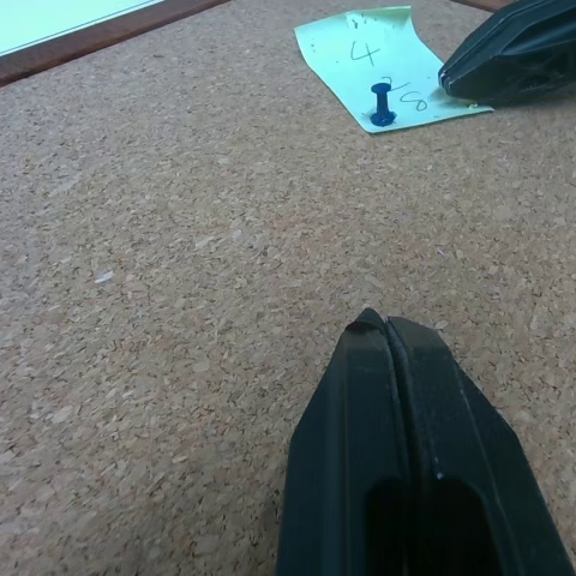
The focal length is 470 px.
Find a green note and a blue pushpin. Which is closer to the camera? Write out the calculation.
Green note: at (360, 48), depth: about 20.2 cm
Blue pushpin: at (384, 117), depth: about 16.5 cm
Depths: 16.5 < 20.2
Answer: blue pushpin
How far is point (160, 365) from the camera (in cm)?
10.1
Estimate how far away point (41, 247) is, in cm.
12.1
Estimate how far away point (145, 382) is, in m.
0.10
